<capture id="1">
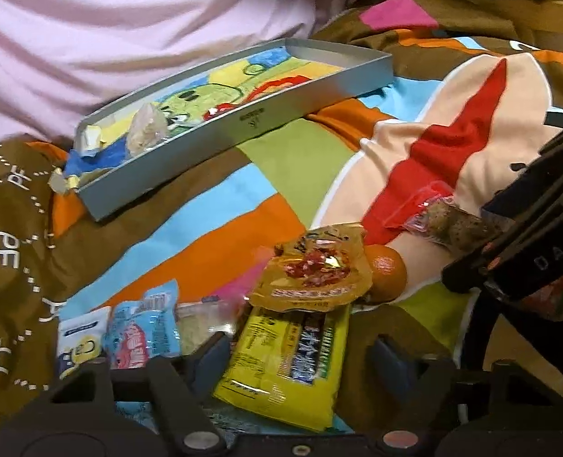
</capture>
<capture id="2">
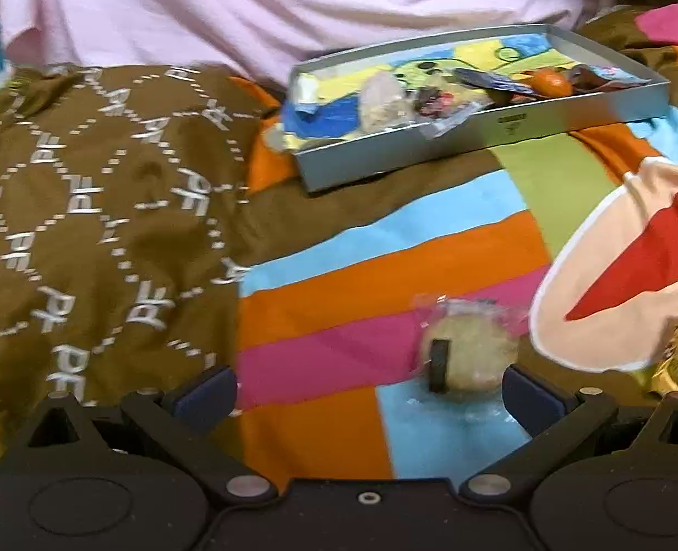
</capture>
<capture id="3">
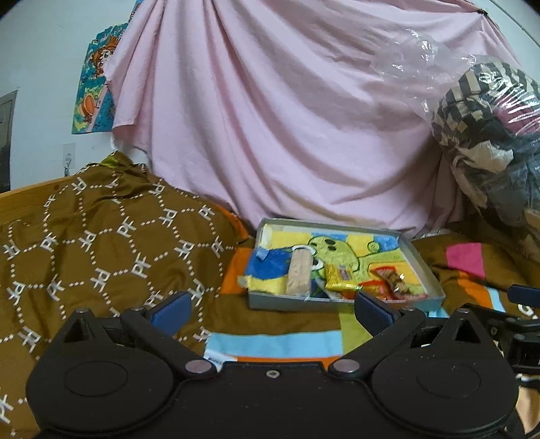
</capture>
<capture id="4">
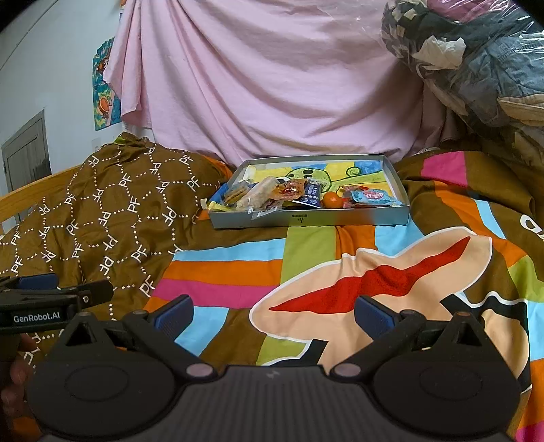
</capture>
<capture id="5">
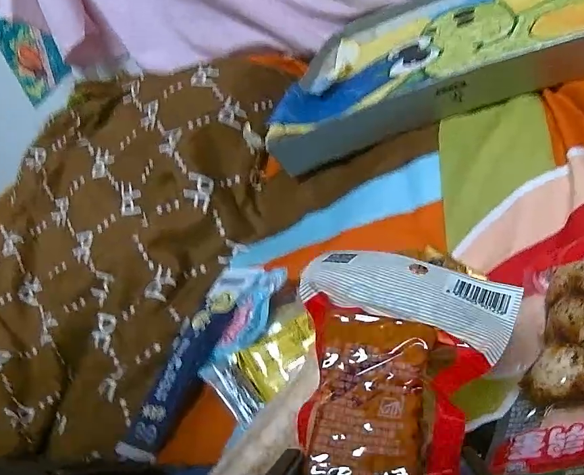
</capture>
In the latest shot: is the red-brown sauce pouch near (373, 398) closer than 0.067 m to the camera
no

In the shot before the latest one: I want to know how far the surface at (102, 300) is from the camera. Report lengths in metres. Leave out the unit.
0.159

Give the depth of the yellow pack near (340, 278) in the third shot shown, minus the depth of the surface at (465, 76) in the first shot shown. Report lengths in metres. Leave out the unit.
0.127

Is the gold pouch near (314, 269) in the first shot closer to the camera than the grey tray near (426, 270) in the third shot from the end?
yes

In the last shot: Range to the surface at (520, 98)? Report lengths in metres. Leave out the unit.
0.313

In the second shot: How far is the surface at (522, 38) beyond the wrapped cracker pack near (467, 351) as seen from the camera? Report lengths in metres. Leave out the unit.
0.249

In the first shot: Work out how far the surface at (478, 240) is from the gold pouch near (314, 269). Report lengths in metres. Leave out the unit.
0.101

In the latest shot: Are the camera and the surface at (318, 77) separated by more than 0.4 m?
yes

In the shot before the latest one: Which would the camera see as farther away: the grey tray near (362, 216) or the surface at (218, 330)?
grey tray near (362, 216)

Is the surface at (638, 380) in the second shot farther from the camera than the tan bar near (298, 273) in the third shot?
no

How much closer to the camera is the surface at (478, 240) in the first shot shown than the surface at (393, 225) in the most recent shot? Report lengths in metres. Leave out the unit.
0.146

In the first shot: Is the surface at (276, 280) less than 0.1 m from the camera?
no

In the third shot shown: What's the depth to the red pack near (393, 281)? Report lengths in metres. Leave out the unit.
0.413

